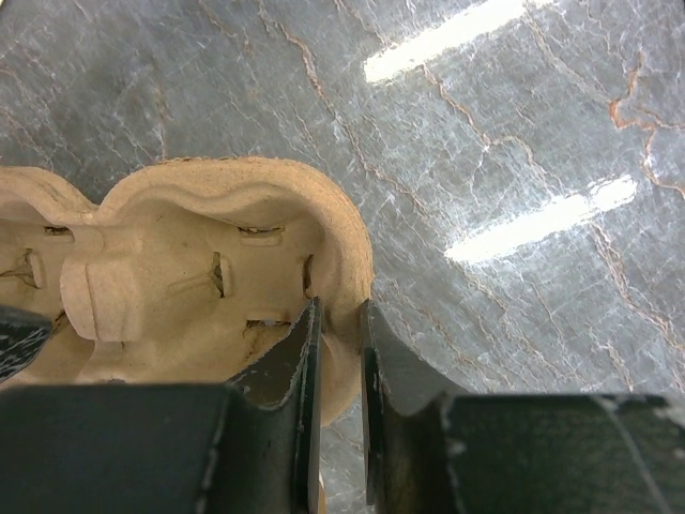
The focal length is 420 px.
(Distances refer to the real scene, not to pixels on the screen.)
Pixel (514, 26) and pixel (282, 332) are 17.7 centimeters apart.
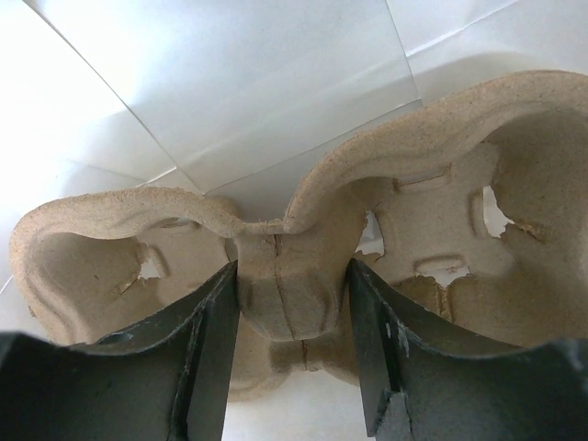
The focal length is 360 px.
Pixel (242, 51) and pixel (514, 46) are 8.6 centimeters apart.
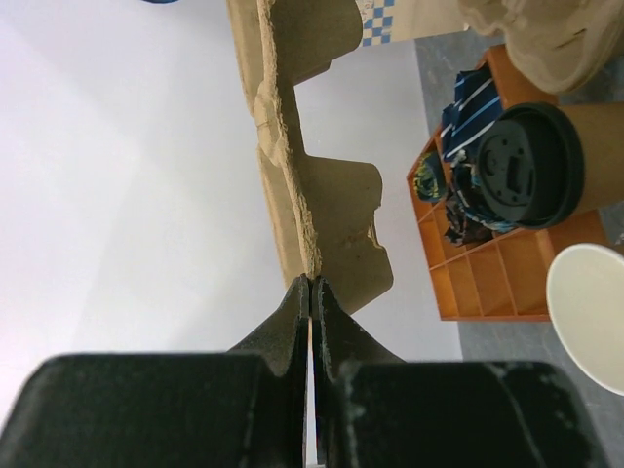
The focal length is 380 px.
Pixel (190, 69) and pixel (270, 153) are 62.0 centimeters apart.
